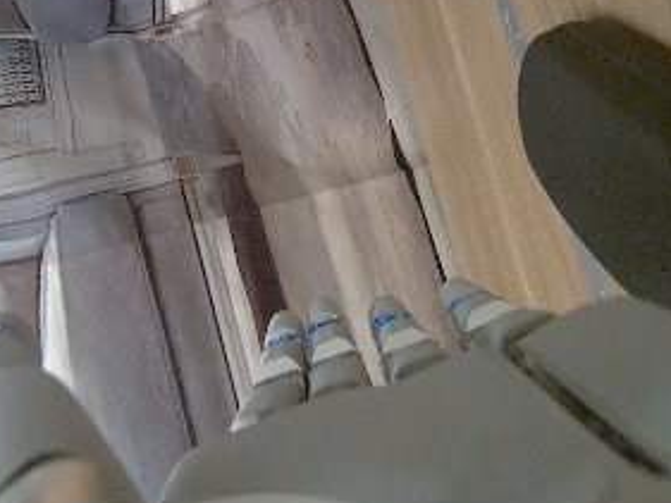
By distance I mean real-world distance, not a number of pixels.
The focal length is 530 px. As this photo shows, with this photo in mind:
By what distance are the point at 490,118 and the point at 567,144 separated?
0.16 meters

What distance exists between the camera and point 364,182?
0.57 metres

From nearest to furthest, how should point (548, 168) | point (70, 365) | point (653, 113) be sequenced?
point (653, 113)
point (548, 168)
point (70, 365)

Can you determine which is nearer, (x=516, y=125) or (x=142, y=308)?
(x=516, y=125)

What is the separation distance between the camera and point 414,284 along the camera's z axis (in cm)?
56.1

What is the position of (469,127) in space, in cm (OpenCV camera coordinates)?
(9.7, -8.7, 43.6)

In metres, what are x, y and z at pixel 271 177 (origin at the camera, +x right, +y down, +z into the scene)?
(-0.070, -0.070, 0.550)

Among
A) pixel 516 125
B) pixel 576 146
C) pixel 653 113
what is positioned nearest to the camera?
pixel 653 113

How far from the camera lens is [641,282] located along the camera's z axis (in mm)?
211

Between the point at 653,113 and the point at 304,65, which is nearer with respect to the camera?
the point at 653,113

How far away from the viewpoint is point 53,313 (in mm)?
453

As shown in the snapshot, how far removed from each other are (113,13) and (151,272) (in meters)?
0.31

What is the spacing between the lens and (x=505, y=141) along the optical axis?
37.7 centimetres

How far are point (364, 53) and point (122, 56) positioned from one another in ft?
0.89

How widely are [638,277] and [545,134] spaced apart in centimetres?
6.8

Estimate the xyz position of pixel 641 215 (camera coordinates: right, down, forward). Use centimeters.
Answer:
(9.8, -1.1, 20.1)

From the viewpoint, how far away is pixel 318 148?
0.58 metres

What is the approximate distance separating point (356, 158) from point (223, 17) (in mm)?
223

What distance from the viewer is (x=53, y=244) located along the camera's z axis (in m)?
0.46

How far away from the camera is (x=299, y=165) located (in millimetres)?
565

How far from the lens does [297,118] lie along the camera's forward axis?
1.915 feet

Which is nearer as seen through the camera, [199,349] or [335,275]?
[199,349]

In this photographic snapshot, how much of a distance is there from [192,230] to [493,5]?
0.30 metres
